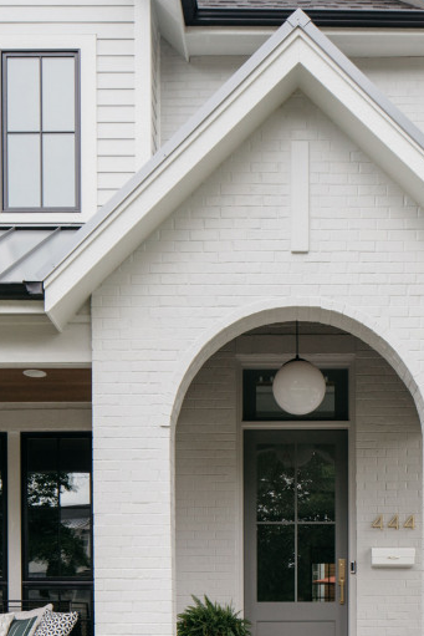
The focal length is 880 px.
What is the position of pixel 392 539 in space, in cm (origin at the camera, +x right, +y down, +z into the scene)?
(163, 201, 789)

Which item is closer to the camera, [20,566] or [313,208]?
[313,208]

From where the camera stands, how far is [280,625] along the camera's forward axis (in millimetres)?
8056

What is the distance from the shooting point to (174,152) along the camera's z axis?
19.9 feet

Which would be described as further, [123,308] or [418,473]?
[418,473]

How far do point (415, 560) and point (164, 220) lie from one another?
12.7 ft

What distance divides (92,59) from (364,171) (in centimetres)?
301

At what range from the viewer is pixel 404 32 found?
26.7 feet

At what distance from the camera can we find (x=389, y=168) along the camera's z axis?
248 inches

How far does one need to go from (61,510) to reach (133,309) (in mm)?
2863

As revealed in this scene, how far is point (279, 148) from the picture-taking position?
6437 millimetres

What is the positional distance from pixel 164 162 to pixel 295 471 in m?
3.48

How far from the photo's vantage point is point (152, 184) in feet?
20.1

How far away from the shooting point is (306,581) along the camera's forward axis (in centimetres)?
811

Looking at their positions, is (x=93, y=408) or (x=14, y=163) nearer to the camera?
(x=93, y=408)

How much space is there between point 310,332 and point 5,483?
3.20 meters

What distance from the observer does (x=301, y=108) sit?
642 cm

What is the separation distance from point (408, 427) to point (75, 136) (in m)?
4.01

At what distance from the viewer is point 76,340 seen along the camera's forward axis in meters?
6.57

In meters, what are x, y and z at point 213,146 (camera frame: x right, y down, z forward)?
(0.01, -1.18, 6.09)

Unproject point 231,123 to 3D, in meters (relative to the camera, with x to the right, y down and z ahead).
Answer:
(0.14, -1.34, 6.08)
